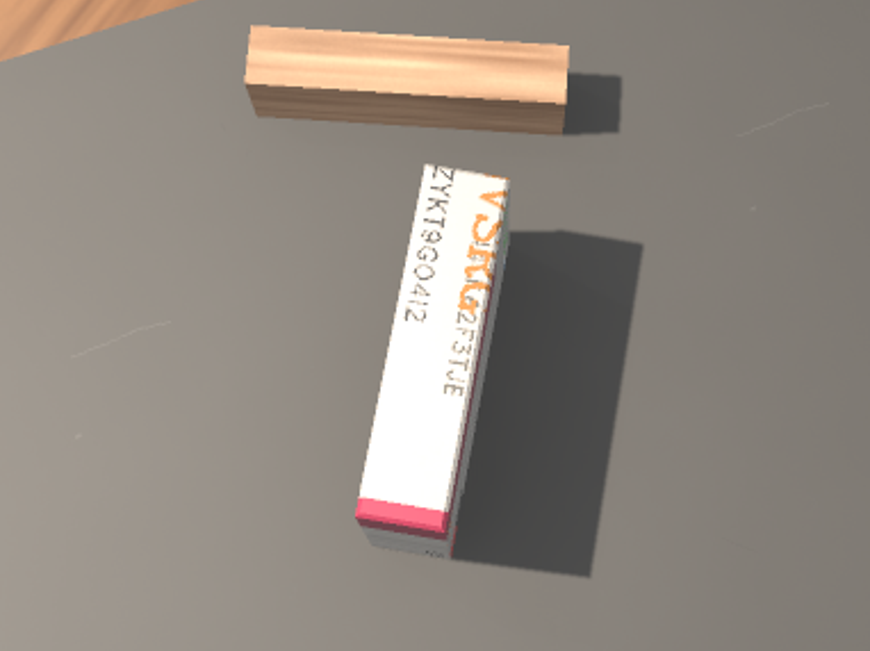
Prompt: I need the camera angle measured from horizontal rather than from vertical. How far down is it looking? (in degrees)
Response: 75°.

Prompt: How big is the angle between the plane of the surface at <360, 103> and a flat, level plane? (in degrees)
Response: 90°.

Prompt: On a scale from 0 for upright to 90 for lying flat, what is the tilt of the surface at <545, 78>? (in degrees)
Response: 90°.

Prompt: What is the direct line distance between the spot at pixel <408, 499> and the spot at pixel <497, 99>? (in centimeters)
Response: 9 centimeters.

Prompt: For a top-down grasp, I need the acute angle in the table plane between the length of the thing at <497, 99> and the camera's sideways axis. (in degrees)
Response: 4°.

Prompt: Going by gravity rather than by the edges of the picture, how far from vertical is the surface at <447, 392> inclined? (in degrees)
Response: 90°.

